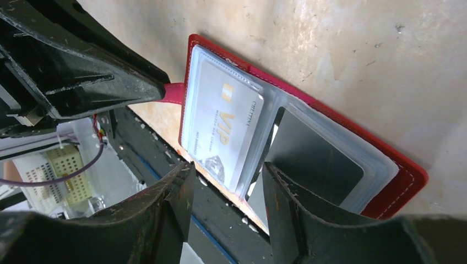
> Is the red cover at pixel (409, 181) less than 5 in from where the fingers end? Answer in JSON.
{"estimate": true}
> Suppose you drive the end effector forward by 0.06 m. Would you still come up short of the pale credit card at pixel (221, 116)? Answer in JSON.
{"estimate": false}
